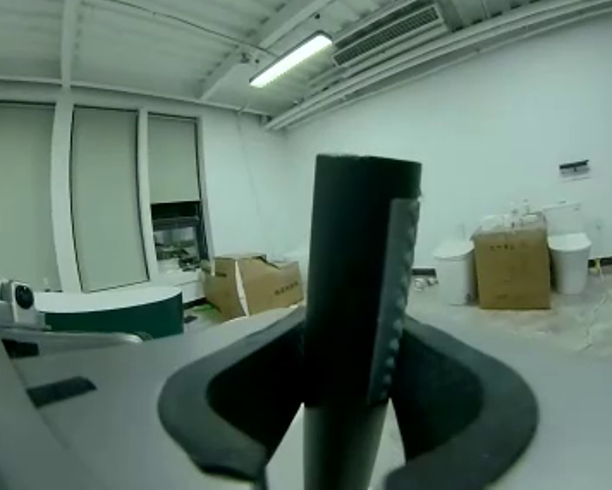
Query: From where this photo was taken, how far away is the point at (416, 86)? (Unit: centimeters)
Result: 252.4 cm
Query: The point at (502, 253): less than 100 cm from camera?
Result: no
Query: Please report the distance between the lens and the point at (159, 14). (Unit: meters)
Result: 1.425 m
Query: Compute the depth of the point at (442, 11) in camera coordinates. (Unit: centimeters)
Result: 170.5 cm
